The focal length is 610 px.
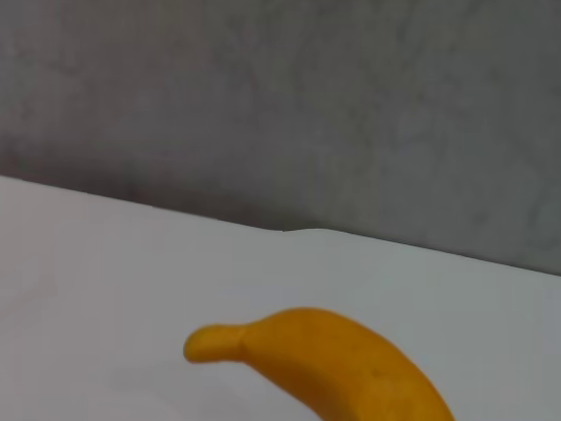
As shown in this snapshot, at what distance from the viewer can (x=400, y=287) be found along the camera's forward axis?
0.50 m

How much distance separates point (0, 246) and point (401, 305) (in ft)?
0.98

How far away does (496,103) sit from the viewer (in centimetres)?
49.0

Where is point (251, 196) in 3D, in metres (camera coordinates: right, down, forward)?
(-0.026, -0.012, 0.553)

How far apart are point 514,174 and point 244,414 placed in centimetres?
30.4

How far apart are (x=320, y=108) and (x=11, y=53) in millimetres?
261

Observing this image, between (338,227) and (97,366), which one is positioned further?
(338,227)

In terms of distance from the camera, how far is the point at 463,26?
18.52 inches

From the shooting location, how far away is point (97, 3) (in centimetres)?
49.4

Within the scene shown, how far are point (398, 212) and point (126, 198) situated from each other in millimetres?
248

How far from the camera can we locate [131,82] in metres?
0.52

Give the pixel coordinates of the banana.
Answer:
[335, 370]

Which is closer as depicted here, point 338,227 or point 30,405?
point 30,405

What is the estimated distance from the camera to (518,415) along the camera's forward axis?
395 millimetres

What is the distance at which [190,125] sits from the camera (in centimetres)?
53.0

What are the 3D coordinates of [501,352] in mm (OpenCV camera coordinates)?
(160, 103, 448)

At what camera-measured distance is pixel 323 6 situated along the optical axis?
1.563 ft
